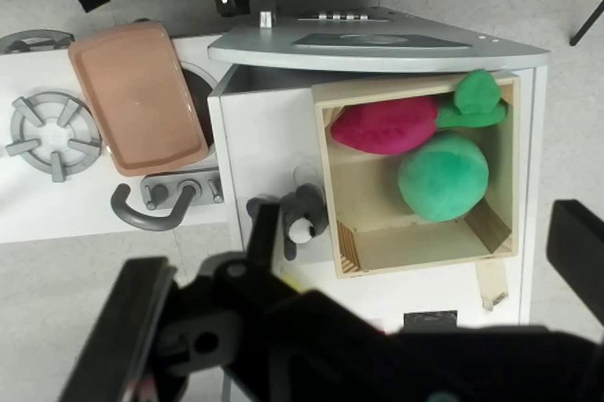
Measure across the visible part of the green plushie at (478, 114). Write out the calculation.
True size ≈ 4.4 cm
Opposite edges: (438, 114), (505, 114)
Size in pixels = 505 - 438 = 67 px
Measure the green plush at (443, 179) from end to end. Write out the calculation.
True size ≈ 6.4 cm
Opposite edges: (408, 206), (480, 151)
Size in pixels = √((480 - 408)² + (206 - 151)²) = 91 px
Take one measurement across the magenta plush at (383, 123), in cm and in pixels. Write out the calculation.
True size ≈ 3.8 cm
Opposite edges: (381, 101), (387, 154)
Size in pixels = √((387 - 381)² + (154 - 101)²) = 53 px
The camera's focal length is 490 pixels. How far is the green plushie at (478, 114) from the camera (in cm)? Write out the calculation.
Distance from the camera = focal length × true size / size in pixels = 490 × 4.4 / 67 = 32.2 cm
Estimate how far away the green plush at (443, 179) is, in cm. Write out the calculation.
Distance from the camera = focal length × true size / size in pixels = 490 × 6.4 / 91 = 34.5 cm
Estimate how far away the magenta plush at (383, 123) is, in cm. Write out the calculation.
Distance from the camera = focal length × true size / size in pixels = 490 × 3.8 / 53 = 35.1 cm
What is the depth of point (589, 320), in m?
1.482
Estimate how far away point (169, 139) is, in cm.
77.1
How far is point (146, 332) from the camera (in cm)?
9.2
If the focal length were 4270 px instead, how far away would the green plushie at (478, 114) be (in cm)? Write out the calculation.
Distance from the camera = focal length × true size / size in pixels = 4270 × 4.4 / 67 = 280.4 cm
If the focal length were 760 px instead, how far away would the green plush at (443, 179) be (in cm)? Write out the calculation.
Distance from the camera = focal length × true size / size in pixels = 760 × 6.4 / 91 = 53.5 cm
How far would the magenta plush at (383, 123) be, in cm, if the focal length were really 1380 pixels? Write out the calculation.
Distance from the camera = focal length × true size / size in pixels = 1380 × 3.8 / 53 = 98.9 cm
